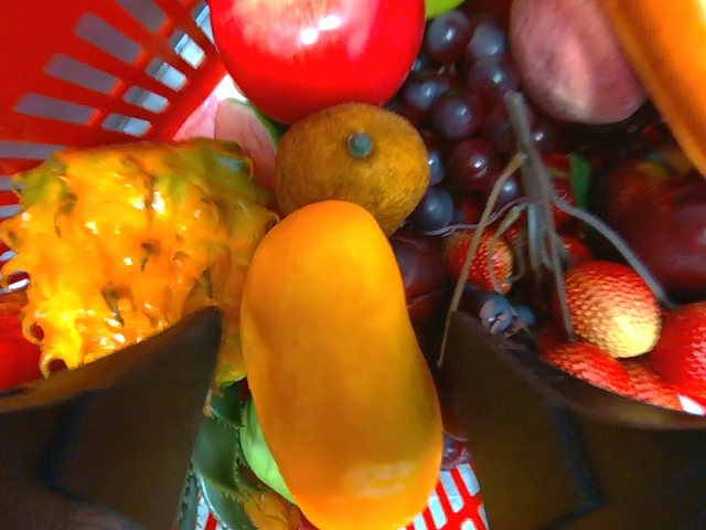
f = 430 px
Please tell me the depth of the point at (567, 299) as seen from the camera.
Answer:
169mm
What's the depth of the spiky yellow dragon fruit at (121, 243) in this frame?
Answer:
130mm
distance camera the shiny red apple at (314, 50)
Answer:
130mm
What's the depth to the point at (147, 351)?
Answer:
101mm
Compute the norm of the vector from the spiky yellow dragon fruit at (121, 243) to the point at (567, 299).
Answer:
161mm
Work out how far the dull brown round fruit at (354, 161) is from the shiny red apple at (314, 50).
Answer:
36mm
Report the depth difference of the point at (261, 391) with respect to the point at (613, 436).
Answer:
72mm
